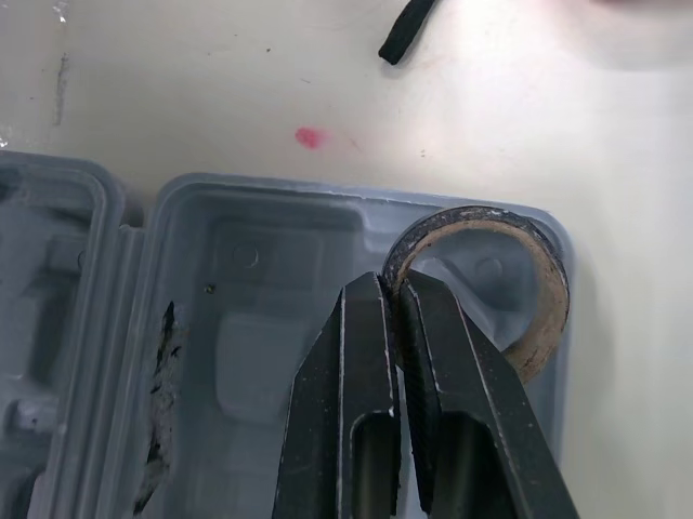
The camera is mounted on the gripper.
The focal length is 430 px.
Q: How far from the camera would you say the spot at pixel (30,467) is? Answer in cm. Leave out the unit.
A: 13.0
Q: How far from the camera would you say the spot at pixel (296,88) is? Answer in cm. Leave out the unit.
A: 14.2
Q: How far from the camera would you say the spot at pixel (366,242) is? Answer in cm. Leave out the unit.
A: 13.0
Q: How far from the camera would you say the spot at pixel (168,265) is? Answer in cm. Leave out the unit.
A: 12.4
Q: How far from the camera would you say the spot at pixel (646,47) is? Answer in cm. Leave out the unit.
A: 13.7
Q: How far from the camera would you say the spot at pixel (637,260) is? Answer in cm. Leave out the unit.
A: 13.1
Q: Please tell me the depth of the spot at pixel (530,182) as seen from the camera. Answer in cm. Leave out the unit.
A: 13.4
